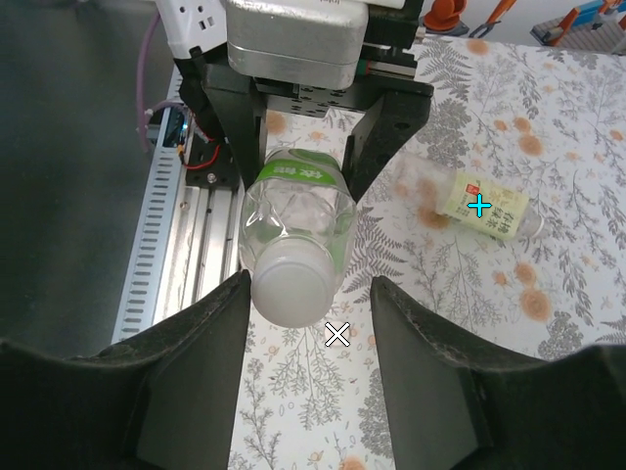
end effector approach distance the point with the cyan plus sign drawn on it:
10.3 inches
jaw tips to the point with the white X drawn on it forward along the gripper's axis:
4.6 inches
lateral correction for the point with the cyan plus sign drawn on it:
Right
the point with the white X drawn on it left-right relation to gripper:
Right
